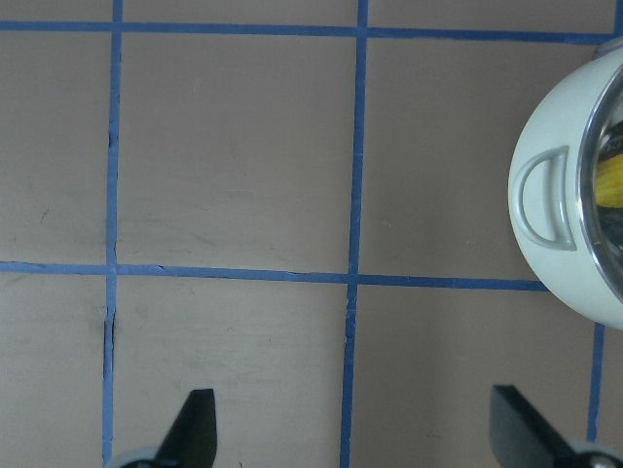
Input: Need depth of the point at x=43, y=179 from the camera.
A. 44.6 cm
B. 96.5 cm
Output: A
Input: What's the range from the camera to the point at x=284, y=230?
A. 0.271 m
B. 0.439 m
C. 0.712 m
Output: B
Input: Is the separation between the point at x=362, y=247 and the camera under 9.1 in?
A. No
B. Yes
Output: A
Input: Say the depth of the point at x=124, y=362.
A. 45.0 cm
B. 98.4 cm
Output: A
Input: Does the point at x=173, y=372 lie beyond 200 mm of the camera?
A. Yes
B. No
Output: A
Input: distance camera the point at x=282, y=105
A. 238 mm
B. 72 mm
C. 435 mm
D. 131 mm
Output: C
